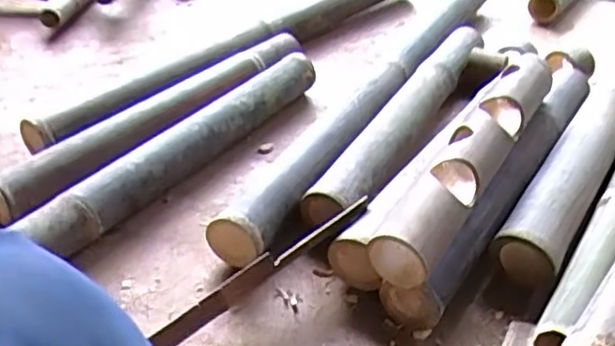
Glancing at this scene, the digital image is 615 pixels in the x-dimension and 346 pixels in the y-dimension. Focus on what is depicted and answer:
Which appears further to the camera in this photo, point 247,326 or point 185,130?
point 185,130

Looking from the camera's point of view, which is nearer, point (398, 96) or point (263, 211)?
point (263, 211)

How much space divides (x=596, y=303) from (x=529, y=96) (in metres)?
0.37

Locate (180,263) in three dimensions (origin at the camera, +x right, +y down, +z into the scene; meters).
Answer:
(-0.162, 0.116, 0.831)

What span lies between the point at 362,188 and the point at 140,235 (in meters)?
0.30

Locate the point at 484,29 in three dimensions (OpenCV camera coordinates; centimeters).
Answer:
(36.7, -29.7, 135.0)

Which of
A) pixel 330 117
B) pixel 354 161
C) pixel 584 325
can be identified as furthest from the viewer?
pixel 330 117

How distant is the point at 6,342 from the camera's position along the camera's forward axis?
0.19 metres

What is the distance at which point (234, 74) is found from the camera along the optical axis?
113.2 cm

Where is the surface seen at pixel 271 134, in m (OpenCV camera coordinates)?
(-0.059, -0.062, 1.069)

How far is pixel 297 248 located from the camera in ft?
2.48

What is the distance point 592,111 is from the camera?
1.01 metres

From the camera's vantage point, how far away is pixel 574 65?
113.4 centimetres

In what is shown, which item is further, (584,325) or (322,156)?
(322,156)

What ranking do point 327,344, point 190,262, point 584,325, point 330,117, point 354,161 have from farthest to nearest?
point 330,117, point 354,161, point 190,262, point 327,344, point 584,325

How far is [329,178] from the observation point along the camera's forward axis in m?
0.88

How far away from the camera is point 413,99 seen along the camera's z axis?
1.05m

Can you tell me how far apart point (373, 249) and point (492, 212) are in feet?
0.66

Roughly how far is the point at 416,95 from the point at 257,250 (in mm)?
409

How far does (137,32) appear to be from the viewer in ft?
4.39

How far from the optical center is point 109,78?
1255 millimetres

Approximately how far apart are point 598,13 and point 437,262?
1.00m

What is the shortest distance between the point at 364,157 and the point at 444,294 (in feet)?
0.84
